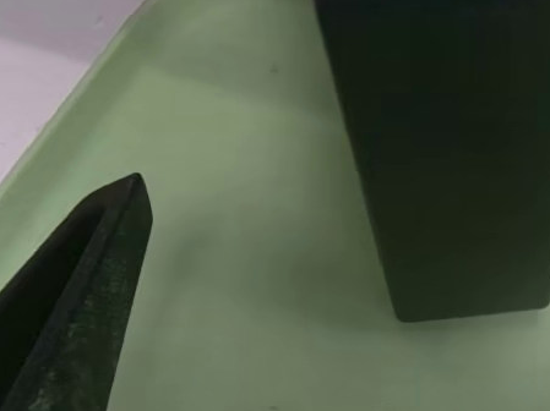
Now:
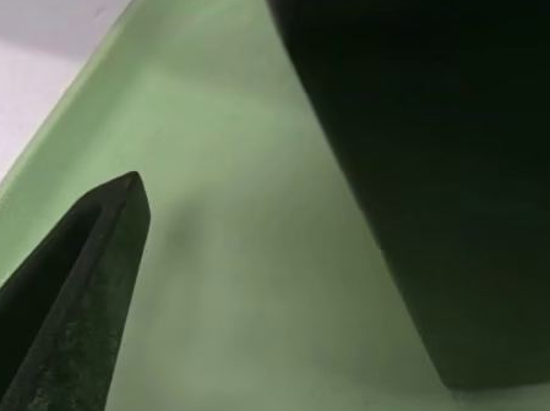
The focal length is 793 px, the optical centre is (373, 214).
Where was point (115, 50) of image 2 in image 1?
[119, 52]
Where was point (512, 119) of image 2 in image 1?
[458, 81]
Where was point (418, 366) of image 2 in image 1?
[375, 311]
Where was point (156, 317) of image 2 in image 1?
[154, 273]
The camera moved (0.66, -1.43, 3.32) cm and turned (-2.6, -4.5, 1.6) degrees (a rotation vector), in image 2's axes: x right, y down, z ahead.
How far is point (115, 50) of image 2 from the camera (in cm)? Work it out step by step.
Same point in image 1: (119, 52)
Lens distortion: small
Corrected for the turn = (119, 52) rotated by (2.6, 4.5, -1.6) degrees = (179, 24)
Disparity in x = 179 − 115 = 64 px
Pixels from centre = 179 − 373 = -194 px
Depth = (focal length × move right − pixels from centre × move ahead) / disparity = (793 × 0.66 − (-194) × 3.32) / 64 = (523.38 − (-644.08)) / 64 = 1167.46 / 64 = 18.2 cm
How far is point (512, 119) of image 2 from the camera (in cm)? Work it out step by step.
Same point in image 1: (458, 81)
Lens distortion: small
Corrected for the turn = (458, 81) rotated by (2.6, 4.5, -1.6) degrees = (518, 39)
Disparity in y = 39 − 119 = -80 px
Pixels from centre = 39 − 214 = -175 px
Depth = (focal length × move down − pixels from centre × move ahead) / disparity = (793 × (-1.43) − (-175) × 3.32) / (-80) = (-1133.99 − (-581)) / (-80) = -552.99 / (-80) = 6.9 cm
